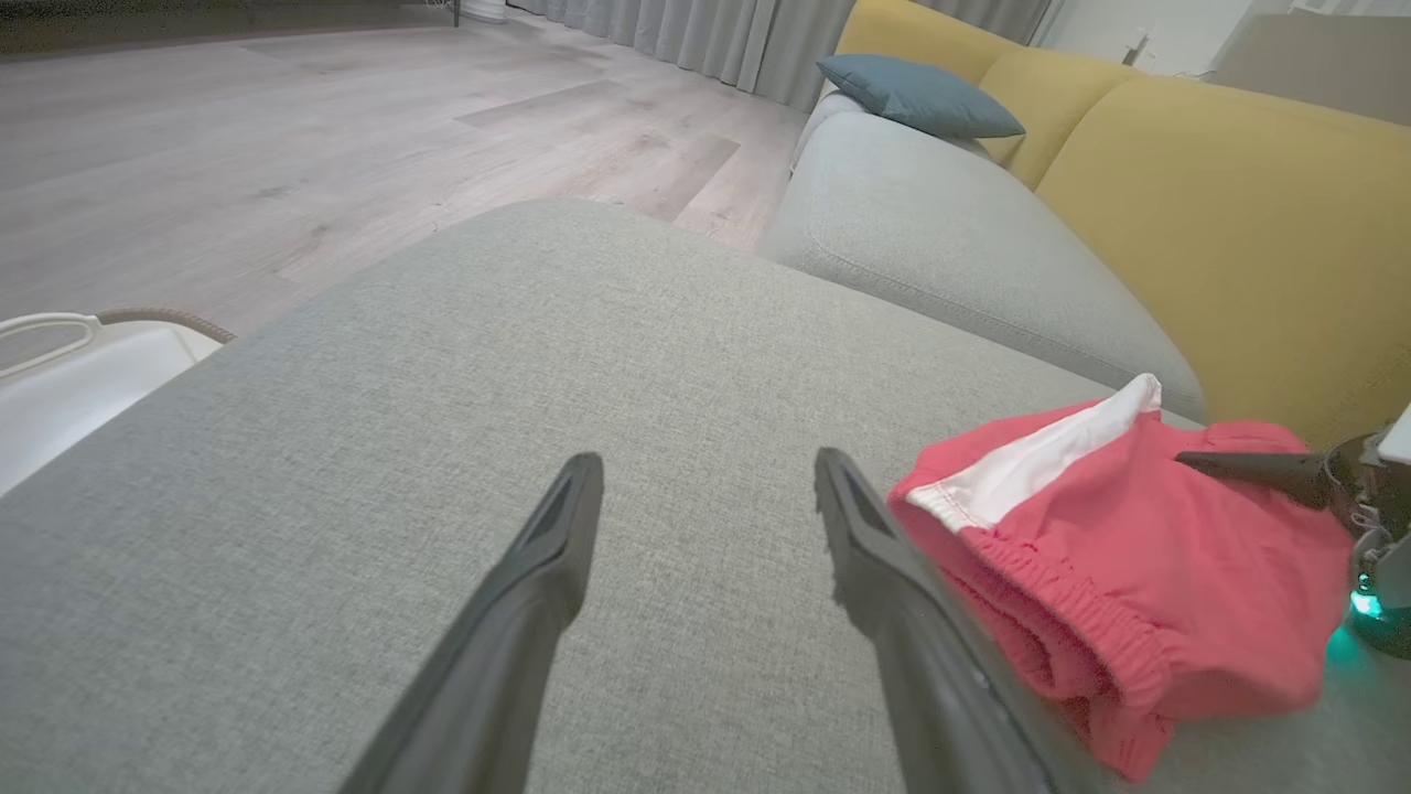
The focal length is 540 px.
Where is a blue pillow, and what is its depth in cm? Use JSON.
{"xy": [915, 93], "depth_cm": 146.4}
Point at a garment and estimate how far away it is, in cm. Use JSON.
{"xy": [1112, 573], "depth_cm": 16.7}
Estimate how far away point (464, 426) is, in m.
0.222
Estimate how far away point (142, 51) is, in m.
1.340
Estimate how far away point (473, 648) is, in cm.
6.5
